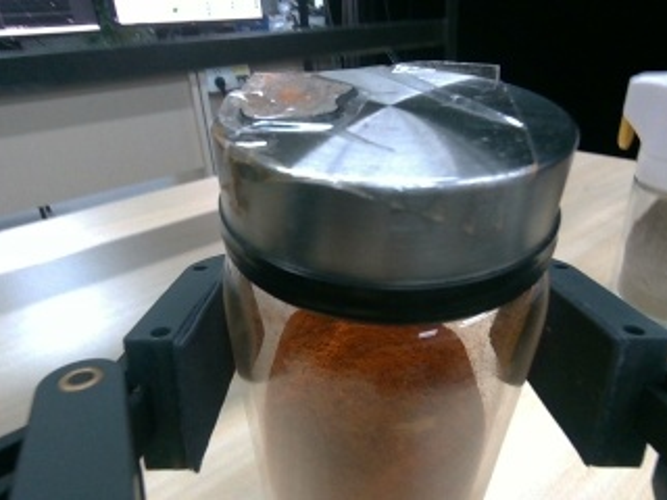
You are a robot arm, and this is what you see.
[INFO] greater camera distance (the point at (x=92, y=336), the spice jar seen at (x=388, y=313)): the point at (x=92, y=336)
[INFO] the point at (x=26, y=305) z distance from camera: 24.0cm
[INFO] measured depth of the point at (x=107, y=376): 6.7cm
